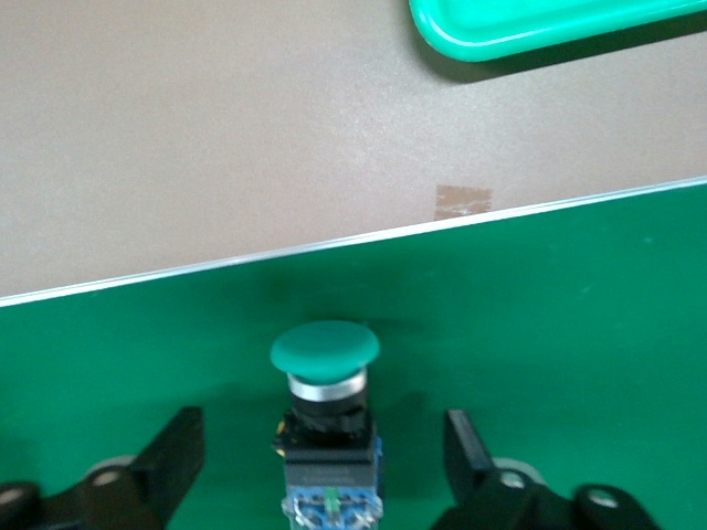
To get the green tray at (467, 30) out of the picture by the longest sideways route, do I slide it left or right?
left
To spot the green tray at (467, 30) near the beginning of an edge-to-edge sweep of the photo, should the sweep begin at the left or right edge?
right
